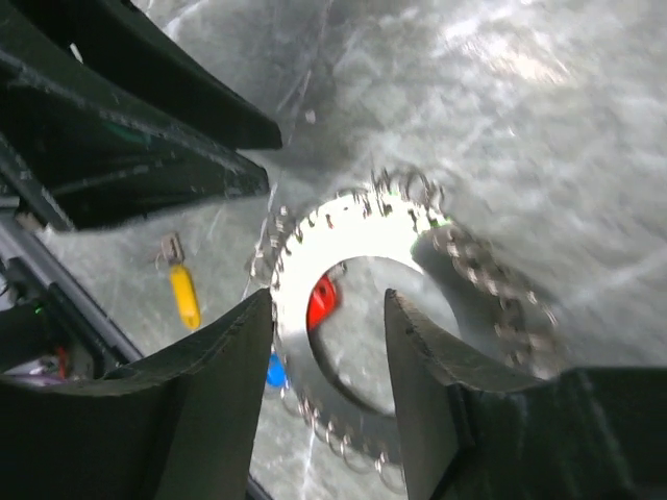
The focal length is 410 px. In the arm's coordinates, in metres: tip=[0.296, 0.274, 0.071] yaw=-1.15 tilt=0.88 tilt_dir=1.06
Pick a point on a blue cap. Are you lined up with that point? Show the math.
Blue cap: pixel (276, 377)
Spot straight below the gripper: (401, 267)
Error right in the image ≈ -0.085 m
Error up in the image ≈ -0.085 m
Image right, in the arm's axes = (cos(yaw), sin(yaw)) = (cos(-1.15), sin(-1.15)) = (0.408, -0.913)
Image up, in the arm's axes = (-sin(yaw), cos(yaw)) = (0.913, 0.408)
Move = error right * image right + error up * image up = -0.085 * (0.408, -0.913) + (-0.085) * (0.913, 0.408) = (-0.112, 0.043) m
Target = tip + move = (0.296, 0.274) + (-0.112, 0.043) = (0.184, 0.317) m
Length of the move = sqrt((-0.112)^2 + 0.043^2) = 0.120 m
Lined up (within 0.02 m)? 0.120 >= 0.02, so no
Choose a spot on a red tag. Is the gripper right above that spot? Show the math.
Red tag: pixel (323, 304)
Spot straight below the gripper: (401, 267)
Error right in the image ≈ -0.042 m
Error up in the image ≈ -0.025 m
Image right, in the arm's axes = (cos(yaw), sin(yaw)) = (cos(-1.15), sin(-1.15)) = (0.408, -0.913)
Image up, in the arm's axes = (-sin(yaw), cos(yaw)) = (0.913, 0.408)
Move = error right * image right + error up * image up = -0.042 * (0.408, -0.913) + (-0.025) * (0.913, 0.408) = (-0.040, 0.028) m
Target = tip + move = (0.296, 0.274) + (-0.040, 0.028) = (0.256, 0.302) m
Length of the move = sqrt((-0.040)^2 + 0.028^2) = 0.049 m
Lined up (within 0.02 m)? 0.049 >= 0.02, so no
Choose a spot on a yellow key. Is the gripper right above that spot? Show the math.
Yellow key: pixel (179, 275)
Spot straight below the gripper: (401, 267)
Error right in the image ≈ -0.174 m
Error up in the image ≈ -0.031 m
Image right, in the arm's axes = (cos(yaw), sin(yaw)) = (cos(-1.15), sin(-1.15)) = (0.408, -0.913)
Image up, in the arm's axes = (-sin(yaw), cos(yaw)) = (0.913, 0.408)
Move = error right * image right + error up * image up = -0.174 * (0.408, -0.913) + (-0.031) * (0.913, 0.408) = (-0.099, 0.146) m
Target = tip + move = (0.296, 0.274) + (-0.099, 0.146) = (0.197, 0.420) m
Length of the move = sqrt((-0.099)^2 + 0.146^2) = 0.176 m
Lined up (within 0.02 m)? 0.176 >= 0.02, so no
